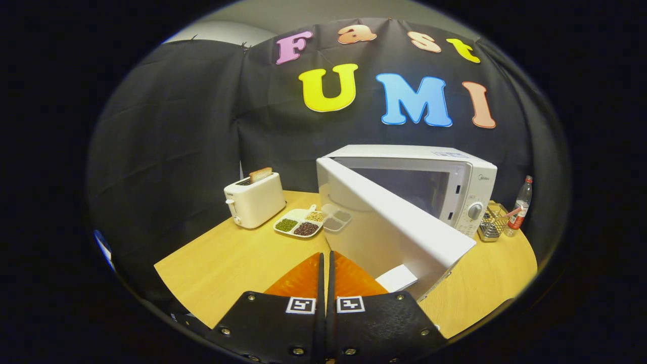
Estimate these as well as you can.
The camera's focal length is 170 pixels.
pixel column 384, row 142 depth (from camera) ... 690mm
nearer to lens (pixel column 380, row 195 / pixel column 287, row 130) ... pixel column 380, row 195
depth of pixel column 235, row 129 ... 824mm
